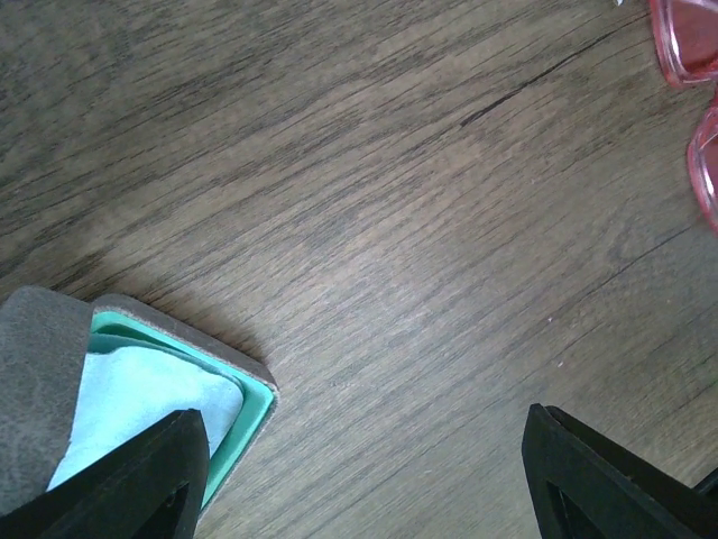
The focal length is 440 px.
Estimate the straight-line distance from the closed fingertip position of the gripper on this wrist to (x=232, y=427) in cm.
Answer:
7.3

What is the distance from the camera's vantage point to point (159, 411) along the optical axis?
0.13 metres

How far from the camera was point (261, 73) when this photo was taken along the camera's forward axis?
0.441 ft

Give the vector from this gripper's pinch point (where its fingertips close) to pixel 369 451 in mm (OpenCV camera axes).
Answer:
(2, 43, 96)

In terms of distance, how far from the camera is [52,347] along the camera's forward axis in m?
0.09

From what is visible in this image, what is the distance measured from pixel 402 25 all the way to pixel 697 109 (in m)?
0.15

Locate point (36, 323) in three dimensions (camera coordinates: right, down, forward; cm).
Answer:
(-6.9, 1.1, 9.1)

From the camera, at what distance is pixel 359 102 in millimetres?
147

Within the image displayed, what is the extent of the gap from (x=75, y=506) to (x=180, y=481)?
0.03 meters

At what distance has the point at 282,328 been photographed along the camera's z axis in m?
0.16

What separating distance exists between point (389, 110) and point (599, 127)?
97 mm

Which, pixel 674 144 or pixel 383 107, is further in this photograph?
pixel 674 144

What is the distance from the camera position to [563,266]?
200mm

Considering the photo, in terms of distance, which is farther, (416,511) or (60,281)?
(416,511)

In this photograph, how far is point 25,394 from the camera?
0.07 m

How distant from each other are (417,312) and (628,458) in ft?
0.37

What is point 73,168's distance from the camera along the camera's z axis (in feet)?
0.41

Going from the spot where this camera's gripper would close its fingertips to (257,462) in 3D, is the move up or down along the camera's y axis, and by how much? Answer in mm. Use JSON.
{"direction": "down", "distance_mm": 40}

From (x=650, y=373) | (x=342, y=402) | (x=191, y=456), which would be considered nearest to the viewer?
(x=191, y=456)

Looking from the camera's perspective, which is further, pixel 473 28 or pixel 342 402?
pixel 342 402

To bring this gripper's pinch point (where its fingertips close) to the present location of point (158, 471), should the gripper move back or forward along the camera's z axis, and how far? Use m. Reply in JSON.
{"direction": "back", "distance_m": 0.022}

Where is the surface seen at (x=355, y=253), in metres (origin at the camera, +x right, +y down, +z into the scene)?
(-0.003, -0.007, 0.162)

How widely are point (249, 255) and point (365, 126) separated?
0.194ft

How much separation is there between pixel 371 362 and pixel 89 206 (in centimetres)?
11.3

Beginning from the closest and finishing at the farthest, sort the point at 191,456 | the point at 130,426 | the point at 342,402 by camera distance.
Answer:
the point at 191,456 → the point at 130,426 → the point at 342,402

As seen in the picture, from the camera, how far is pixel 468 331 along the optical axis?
19.1cm

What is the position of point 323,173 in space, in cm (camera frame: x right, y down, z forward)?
(-1.4, -3.4, 15.0)
